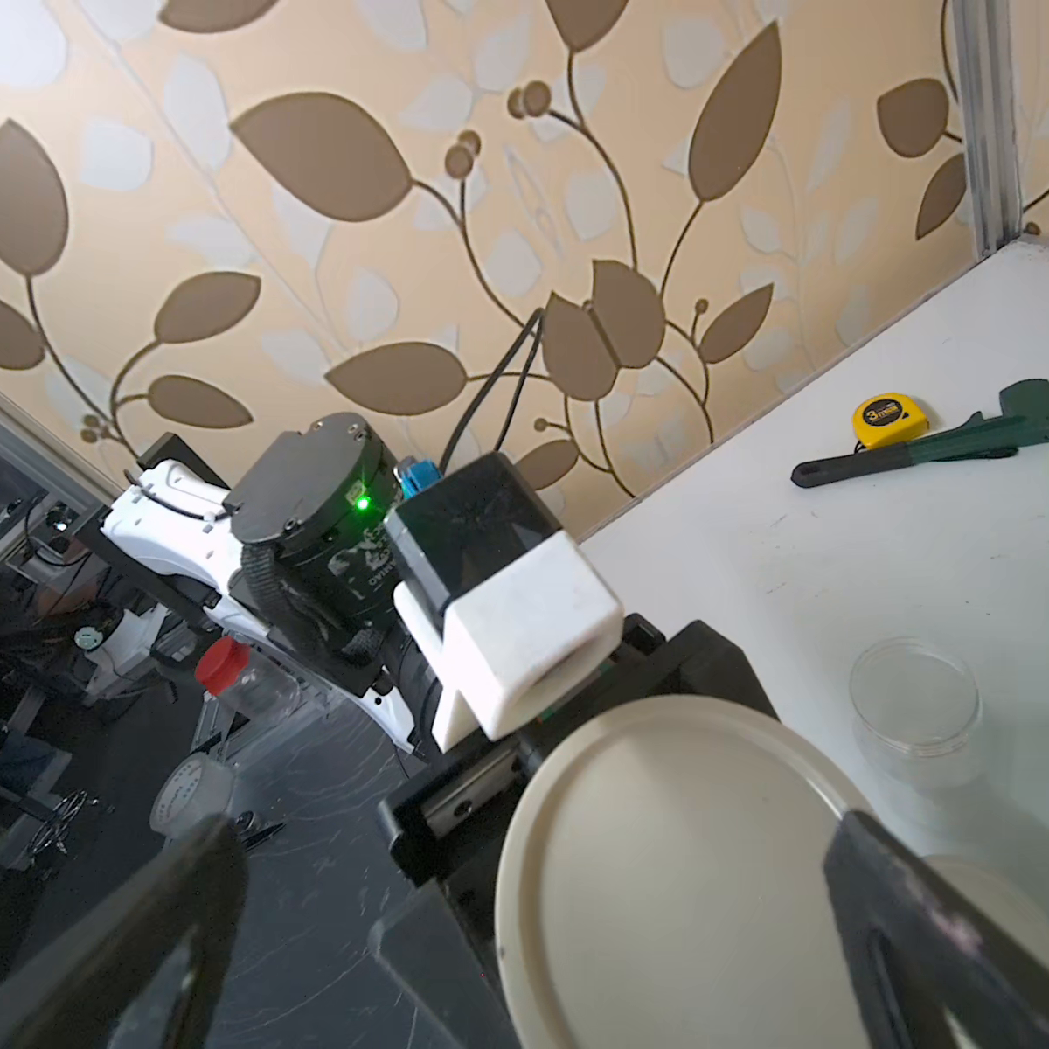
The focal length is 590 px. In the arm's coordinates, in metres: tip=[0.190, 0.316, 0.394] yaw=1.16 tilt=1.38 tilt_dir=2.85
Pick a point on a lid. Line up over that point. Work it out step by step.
Lid: pixel (668, 937)
Going straight down, the gripper lands at: (620, 918)
Error right in the image ≈ 0.008 m
Error up in the image ≈ -0.003 m
Image right, in the arm's axes = (cos(yaw), sin(yaw)) = (cos(1.16), sin(1.16)) = (0.399, 0.917)
Image up, in the arm's axes = (-sin(yaw), cos(yaw)) = (-0.917, 0.399)
Move = error right * image right + error up * image up = 0.008 * (0.399, 0.917) + (-0.003) * (-0.917, 0.399) = (0.006, 0.006) m
Target = tip + move = (0.190, 0.316) + (0.006, 0.006) = (0.196, 0.322) m
Length of the move = sqrt(0.006^2 + 0.006^2) = 0.008 m
Lined up already (within 0.02 m)? 0.008 < 0.02, so yes
